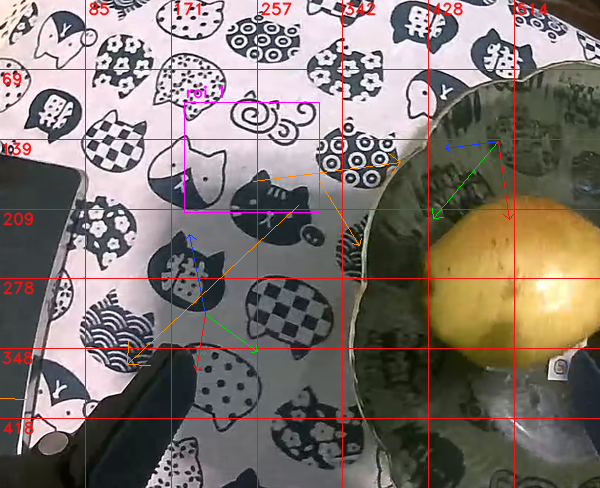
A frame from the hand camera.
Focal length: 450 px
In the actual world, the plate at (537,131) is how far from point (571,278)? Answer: 113 millimetres
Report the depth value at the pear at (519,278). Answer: 140 millimetres
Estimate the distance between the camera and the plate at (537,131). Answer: 214 millimetres
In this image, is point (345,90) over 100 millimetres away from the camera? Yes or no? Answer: Yes
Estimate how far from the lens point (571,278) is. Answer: 135 millimetres
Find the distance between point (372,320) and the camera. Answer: 197 millimetres
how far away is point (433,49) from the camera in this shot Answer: 224 millimetres
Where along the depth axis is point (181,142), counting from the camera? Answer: 228 millimetres
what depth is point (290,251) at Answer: 214 millimetres
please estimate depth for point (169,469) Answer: 182 millimetres
